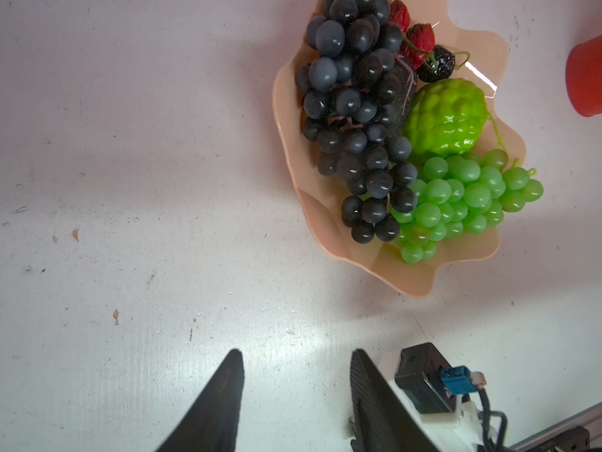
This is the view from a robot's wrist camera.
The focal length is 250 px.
Prompt: Find the distance between point [75, 86] and the camera.
A) 33.1 cm
B) 17.7 cm
Response: B

Prompt: Tell me how far into the scene the black berry near [439, 64] sits, measured from the camera.
A) 22.3 cm
B) 31.5 cm
Response: A

Prompt: which is deeper the fruit bowl near [421, 281] or the table near [89, 196]
A) the table
B) the fruit bowl
Response: B

Prompt: So how far is the black berry near [439, 64] from the fruit bowl near [421, 281]?
A) 17.8 cm
B) 29.0 cm
Response: A

Prompt: What's the distance to point [171, 378] from the camera position?
A) 10.8 cm
B) 5.7 cm
C) 39.0 cm
D) 20.5 cm
Response: D

